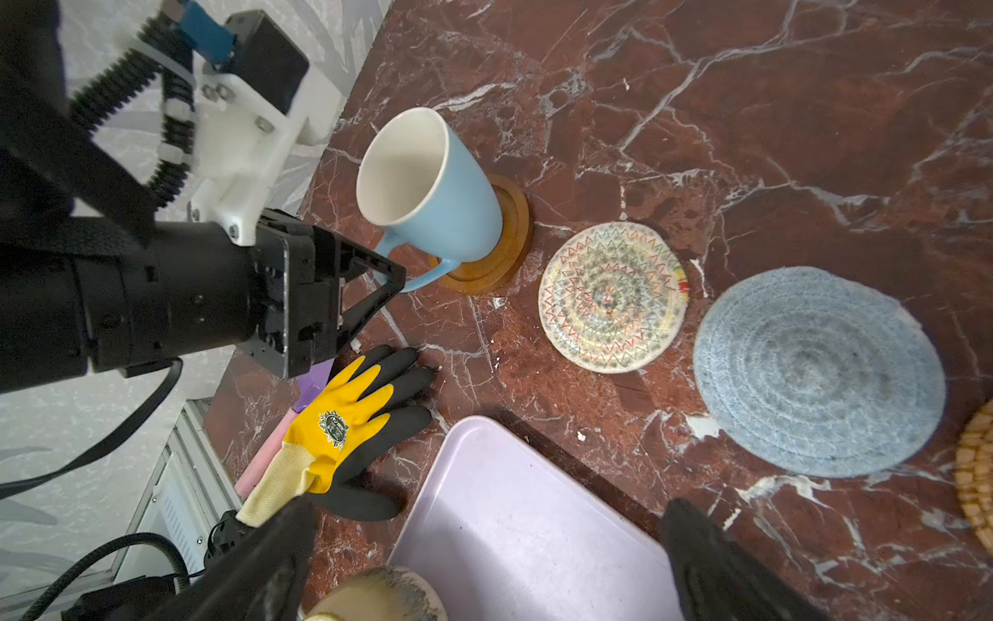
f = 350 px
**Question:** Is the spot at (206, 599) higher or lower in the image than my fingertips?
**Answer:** lower

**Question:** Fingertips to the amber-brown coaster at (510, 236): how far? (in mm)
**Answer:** 243

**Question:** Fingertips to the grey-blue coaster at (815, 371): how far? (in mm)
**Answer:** 213

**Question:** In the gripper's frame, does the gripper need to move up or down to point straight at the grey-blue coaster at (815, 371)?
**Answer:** down

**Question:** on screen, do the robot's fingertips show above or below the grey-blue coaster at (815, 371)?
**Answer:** below

